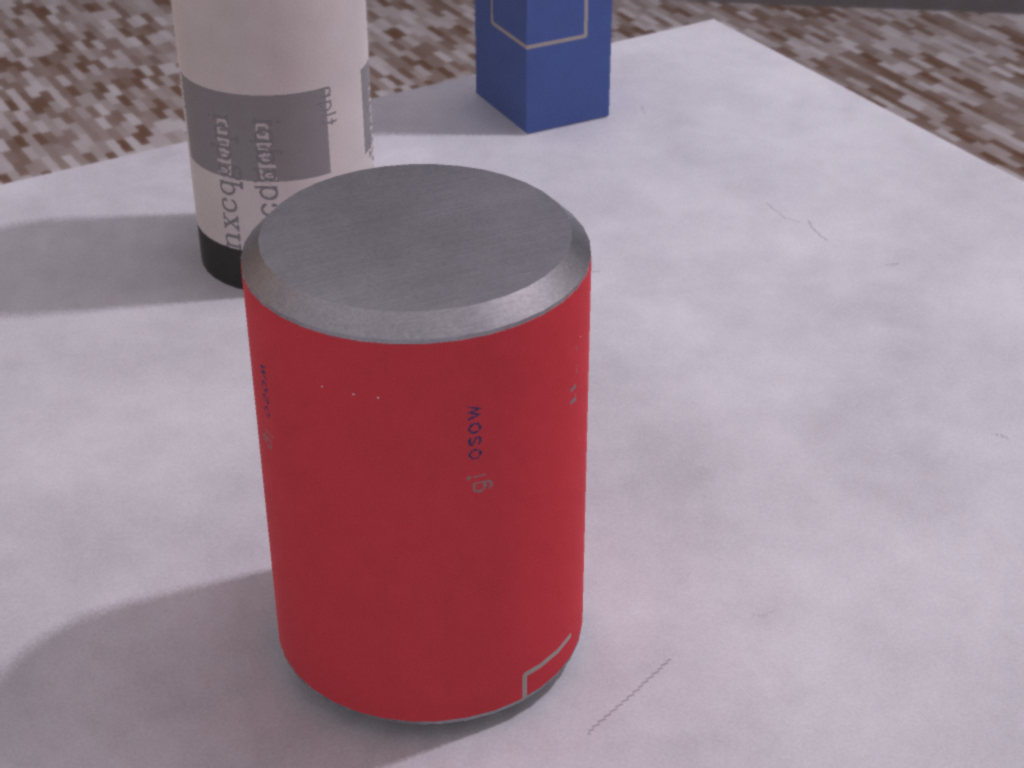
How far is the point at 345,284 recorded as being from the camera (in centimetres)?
34.1

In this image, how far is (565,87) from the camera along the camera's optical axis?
0.658 metres

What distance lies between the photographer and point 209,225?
55.6cm

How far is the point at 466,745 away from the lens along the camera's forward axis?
0.386 meters

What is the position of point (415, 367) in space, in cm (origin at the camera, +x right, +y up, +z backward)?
(-1.9, 0.3, -33.4)

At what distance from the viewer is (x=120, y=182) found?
627 millimetres

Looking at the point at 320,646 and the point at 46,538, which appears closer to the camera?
the point at 320,646

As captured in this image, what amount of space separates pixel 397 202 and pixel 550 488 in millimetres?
70

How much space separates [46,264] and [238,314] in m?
0.077

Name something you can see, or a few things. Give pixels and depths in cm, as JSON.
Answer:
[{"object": "can", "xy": [422, 436], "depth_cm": 34.3}]

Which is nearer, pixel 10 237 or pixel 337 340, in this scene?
pixel 337 340

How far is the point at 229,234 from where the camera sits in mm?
551

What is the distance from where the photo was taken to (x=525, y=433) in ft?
1.155

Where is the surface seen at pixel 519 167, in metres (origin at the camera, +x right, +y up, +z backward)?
(0.003, 0.081, -0.637)

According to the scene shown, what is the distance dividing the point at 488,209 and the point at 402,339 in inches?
1.97

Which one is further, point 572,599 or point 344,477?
point 572,599

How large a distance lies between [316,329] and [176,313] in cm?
22.4

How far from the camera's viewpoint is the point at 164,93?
9.032ft
